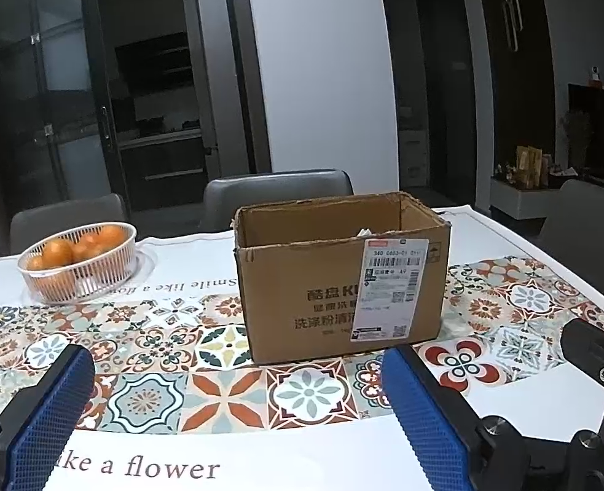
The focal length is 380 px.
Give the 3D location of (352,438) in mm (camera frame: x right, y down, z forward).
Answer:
(54, 181, 324)

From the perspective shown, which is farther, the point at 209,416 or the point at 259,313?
the point at 259,313

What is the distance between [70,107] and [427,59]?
3.227m

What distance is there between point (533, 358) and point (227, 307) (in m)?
0.439

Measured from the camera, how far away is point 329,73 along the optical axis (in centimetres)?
151.4

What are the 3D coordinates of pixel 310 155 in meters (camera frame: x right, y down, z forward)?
(0.044, -0.393, 1.637)

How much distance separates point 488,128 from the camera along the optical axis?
2529 millimetres

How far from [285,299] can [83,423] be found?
0.265 m

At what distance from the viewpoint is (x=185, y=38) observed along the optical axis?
3130 millimetres

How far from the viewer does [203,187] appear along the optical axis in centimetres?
347.7

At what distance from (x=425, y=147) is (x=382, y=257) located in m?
3.598

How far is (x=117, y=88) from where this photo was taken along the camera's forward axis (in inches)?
128.69

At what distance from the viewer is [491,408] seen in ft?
1.092

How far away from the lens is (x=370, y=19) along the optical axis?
4.734 ft

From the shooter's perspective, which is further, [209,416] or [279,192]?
[279,192]

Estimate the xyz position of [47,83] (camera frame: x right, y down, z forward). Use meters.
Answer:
(-1.236, -0.827, 1.441)

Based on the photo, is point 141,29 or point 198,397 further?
point 141,29

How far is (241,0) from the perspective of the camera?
1.364m

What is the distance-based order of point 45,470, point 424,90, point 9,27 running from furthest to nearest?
point 424,90 > point 9,27 > point 45,470

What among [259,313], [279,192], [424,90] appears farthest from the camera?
[424,90]

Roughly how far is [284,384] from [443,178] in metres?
3.522

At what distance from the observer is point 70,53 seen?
1.409 meters

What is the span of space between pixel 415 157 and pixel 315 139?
2365 millimetres
